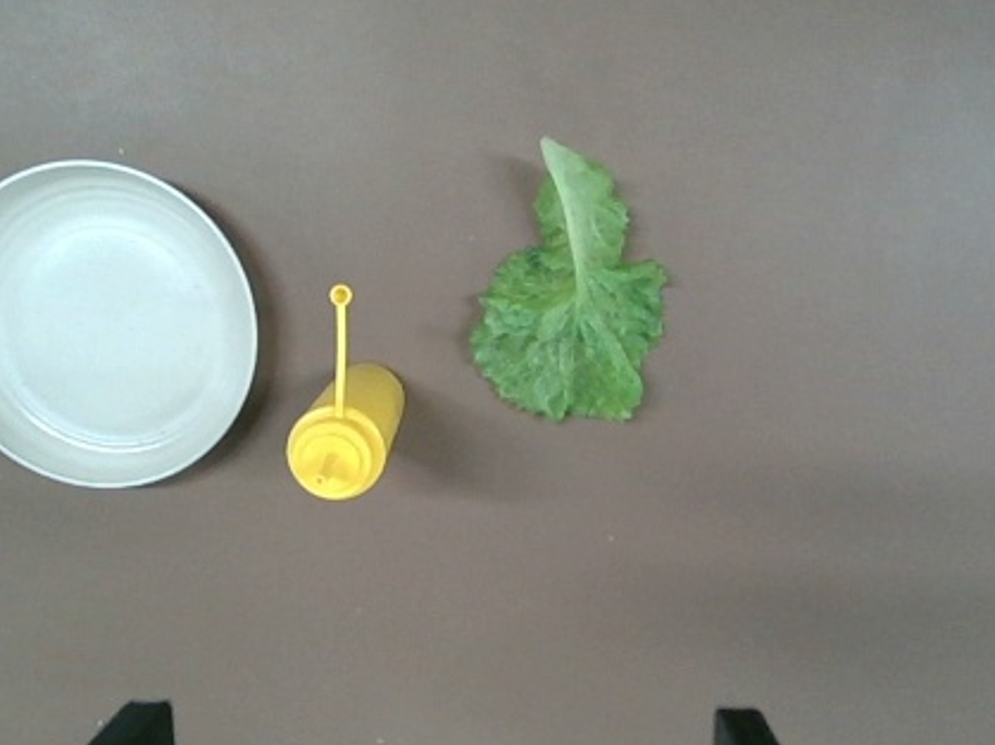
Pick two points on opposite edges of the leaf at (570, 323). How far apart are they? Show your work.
Actual size ~ 13.9 cm
Opposite edges: (535, 413), (619, 201)
Size in pixels = sqrt((619 - 535)**2 + (413 - 201)**2) = 228 px
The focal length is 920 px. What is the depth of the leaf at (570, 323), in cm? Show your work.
Depth = focal length * actual size / size in pixels = 920 * 13.9 / 228 = 56.1 cm
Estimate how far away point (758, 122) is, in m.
0.556
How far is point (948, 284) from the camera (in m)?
0.573
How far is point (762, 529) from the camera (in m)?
0.602
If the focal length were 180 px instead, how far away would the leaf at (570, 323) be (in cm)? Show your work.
Depth = focal length * actual size / size in pixels = 180 * 13.9 / 228 = 11.0 cm
